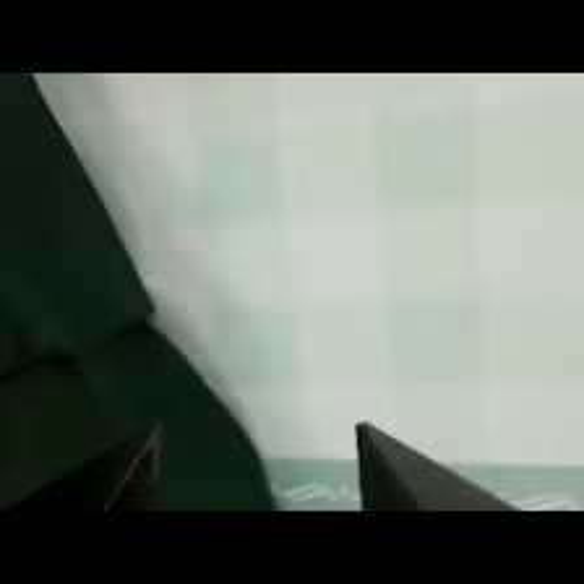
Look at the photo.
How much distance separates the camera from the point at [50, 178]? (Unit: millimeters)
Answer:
Close to 280 mm.
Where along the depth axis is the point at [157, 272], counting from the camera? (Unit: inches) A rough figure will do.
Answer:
11 in or so.
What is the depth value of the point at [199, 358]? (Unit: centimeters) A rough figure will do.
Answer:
The depth is 29 cm.
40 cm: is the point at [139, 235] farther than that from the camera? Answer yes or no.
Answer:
No.
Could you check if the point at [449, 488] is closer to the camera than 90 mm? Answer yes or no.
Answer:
No.
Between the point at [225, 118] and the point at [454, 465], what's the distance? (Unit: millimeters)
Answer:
Straight line: 186 mm.
